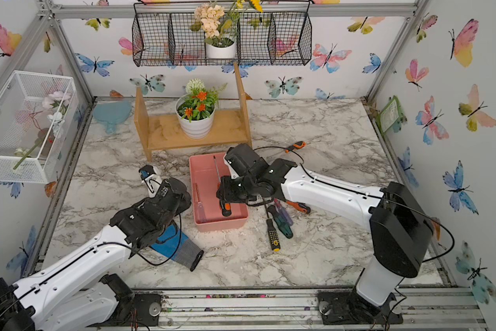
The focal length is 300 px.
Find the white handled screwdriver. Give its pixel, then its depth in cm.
(200, 215), 90.6 cm
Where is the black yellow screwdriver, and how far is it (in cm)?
(275, 239), 84.7 cm
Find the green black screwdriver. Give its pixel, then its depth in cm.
(281, 224), 87.0 cm
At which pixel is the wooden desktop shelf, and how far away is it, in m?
(230, 127), 1.049 m
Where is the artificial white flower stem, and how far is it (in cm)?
(56, 99), 76.9 cm
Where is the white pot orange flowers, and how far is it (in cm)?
(195, 109), 90.1 cm
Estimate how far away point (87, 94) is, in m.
1.224
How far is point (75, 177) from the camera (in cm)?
100.5
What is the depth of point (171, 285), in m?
0.795
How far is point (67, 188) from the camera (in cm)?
98.0
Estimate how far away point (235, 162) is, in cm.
68.2
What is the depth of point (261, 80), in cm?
119.2
